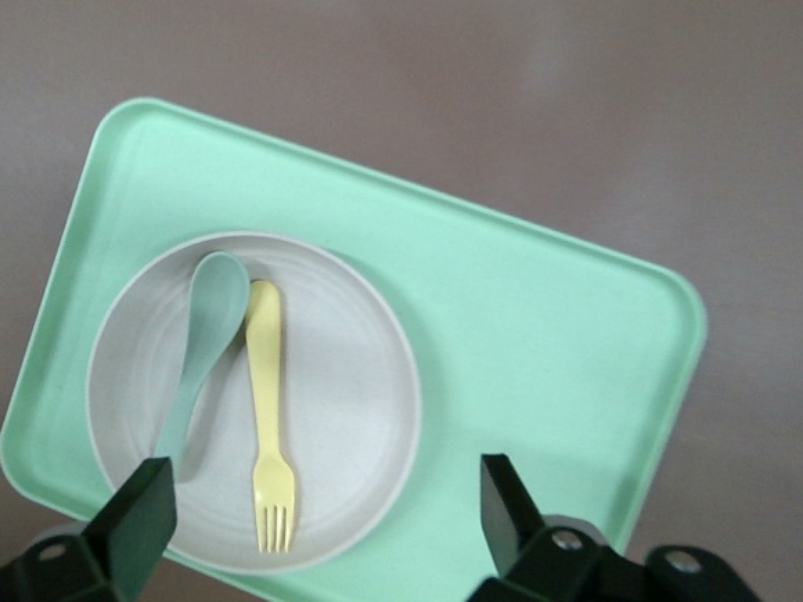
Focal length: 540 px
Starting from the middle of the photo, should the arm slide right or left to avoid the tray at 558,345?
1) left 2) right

1

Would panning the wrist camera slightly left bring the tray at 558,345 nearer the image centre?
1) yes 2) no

2

